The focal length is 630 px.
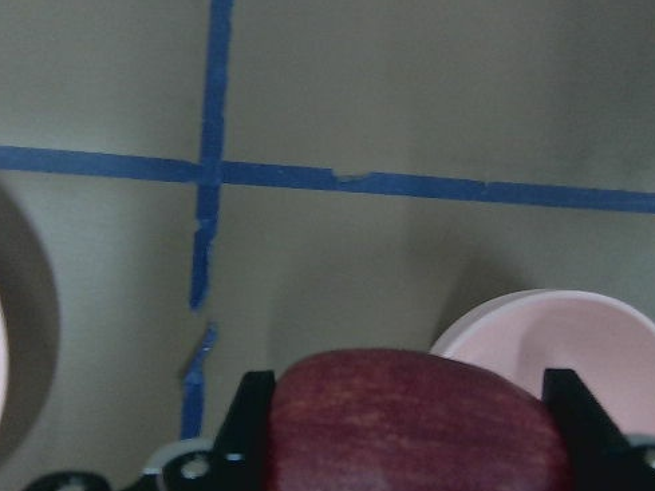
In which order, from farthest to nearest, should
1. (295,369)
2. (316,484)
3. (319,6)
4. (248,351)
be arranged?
(248,351), (319,6), (295,369), (316,484)

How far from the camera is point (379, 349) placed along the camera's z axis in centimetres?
15.7

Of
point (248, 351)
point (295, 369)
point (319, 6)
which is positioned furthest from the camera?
point (248, 351)

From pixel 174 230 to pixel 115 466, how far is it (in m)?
0.12

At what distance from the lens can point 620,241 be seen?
0.983ft

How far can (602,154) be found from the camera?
0.29 metres

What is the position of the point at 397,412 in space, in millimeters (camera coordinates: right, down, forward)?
(16, 37, 139)

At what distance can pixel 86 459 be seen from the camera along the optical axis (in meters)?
0.30

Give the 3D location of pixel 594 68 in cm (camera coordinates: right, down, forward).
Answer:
(12.4, -8.2, 28.5)

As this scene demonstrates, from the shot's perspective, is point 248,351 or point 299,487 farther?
point 248,351

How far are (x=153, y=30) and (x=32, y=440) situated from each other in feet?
0.63

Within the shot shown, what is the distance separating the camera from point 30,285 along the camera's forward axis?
28.3 cm

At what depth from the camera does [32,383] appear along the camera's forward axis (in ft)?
0.95

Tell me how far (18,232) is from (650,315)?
30.1cm

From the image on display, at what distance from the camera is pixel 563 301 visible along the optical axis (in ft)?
0.88

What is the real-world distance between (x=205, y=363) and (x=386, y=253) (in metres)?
0.10

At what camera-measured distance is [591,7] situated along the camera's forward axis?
280mm

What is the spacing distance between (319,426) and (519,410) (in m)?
0.04

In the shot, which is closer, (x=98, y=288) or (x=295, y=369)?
(x=295, y=369)

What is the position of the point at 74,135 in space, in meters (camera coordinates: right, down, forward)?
(-0.108, -0.047, 0.275)

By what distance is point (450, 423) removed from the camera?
135mm

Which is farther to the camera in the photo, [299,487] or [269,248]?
[269,248]

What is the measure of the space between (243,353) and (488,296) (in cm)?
12.0
